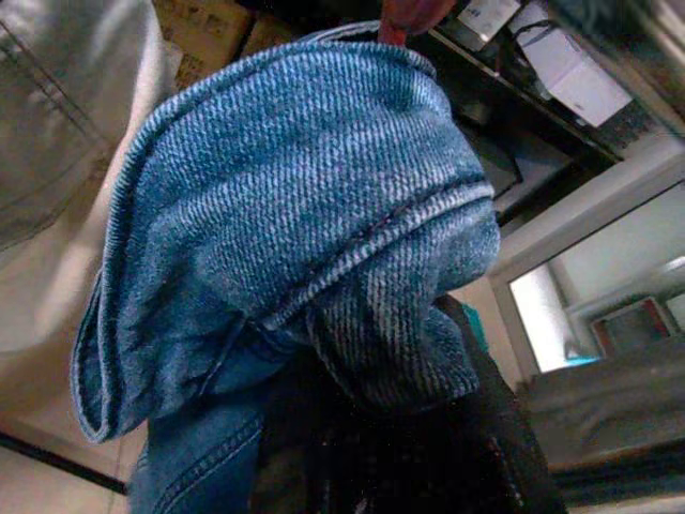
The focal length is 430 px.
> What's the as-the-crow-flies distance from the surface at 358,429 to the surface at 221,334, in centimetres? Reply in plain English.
The direct distance between the surface at 358,429 and the surface at 221,334 works out to 5.2 cm.
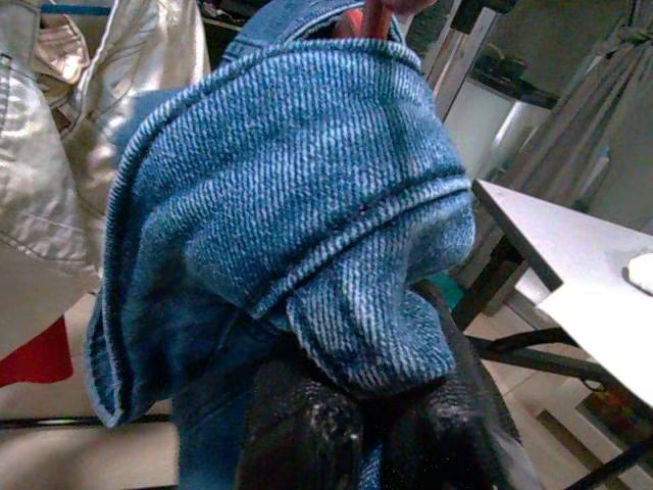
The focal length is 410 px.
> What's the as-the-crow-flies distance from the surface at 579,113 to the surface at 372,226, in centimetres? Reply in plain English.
The direct distance between the surface at 579,113 and the surface at 372,226 works out to 130.6 cm.
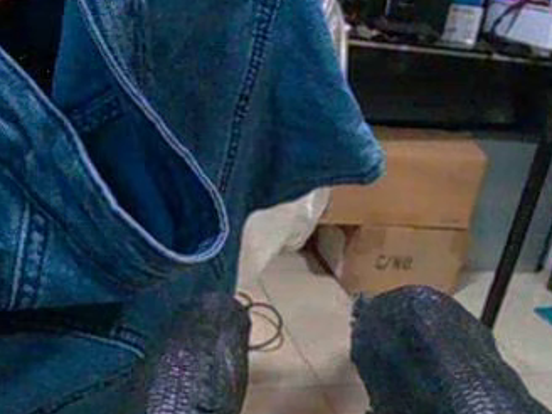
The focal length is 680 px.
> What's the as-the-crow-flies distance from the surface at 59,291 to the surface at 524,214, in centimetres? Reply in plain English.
The direct distance between the surface at 59,291 and the surface at 524,214 works out to 85.2 cm.
